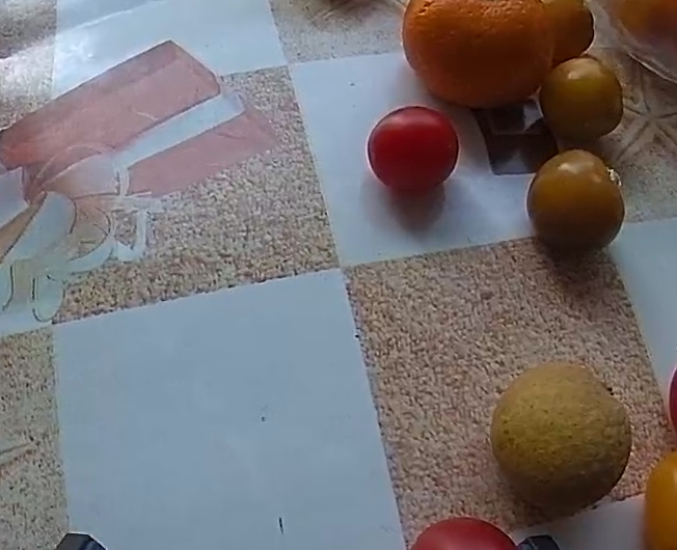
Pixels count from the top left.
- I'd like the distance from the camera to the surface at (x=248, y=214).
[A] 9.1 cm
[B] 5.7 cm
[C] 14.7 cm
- [C]
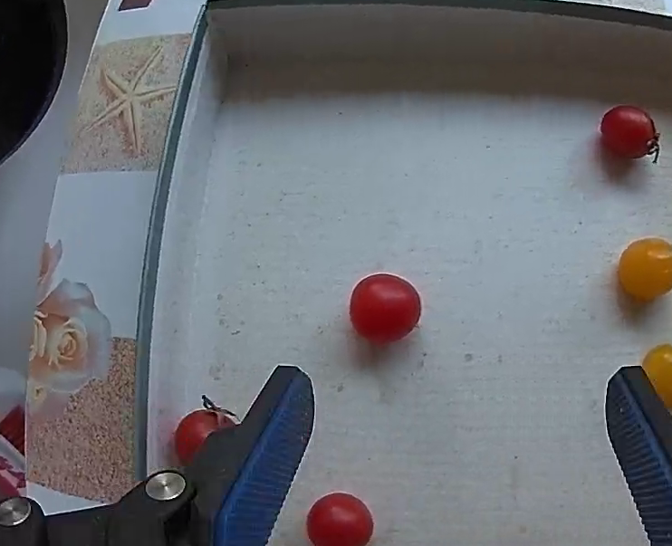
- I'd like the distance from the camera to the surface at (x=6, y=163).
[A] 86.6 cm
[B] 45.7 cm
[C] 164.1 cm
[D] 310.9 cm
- [A]
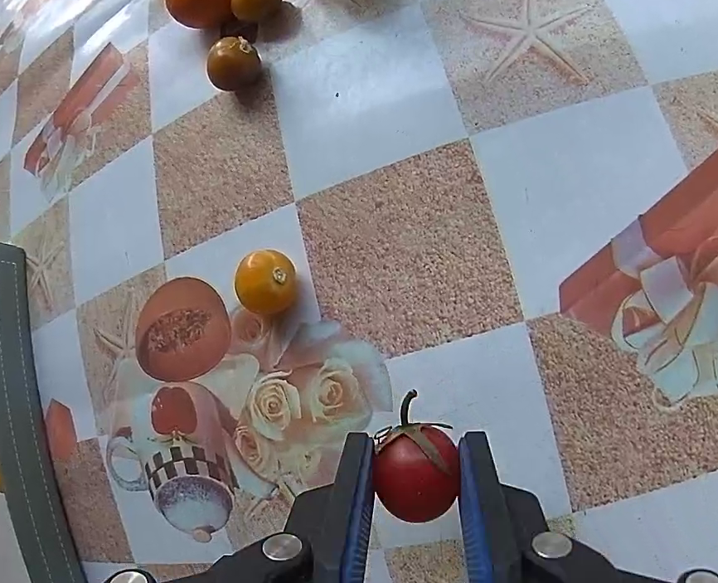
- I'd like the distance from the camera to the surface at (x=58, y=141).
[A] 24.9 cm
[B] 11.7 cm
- [A]
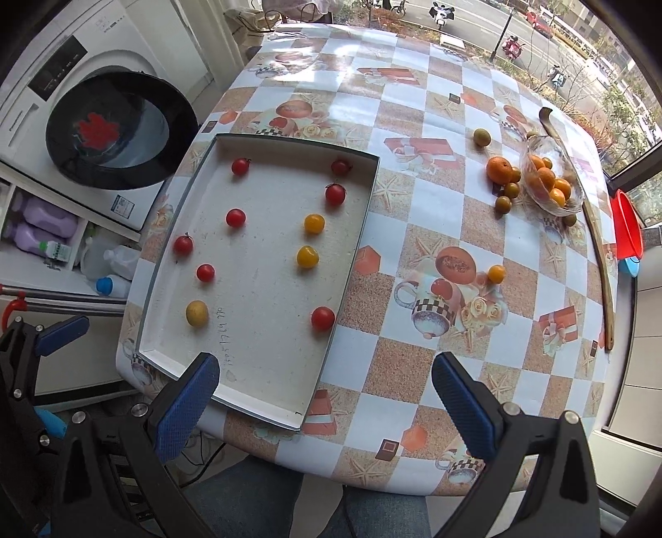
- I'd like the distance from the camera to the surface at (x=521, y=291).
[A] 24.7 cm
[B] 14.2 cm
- [A]
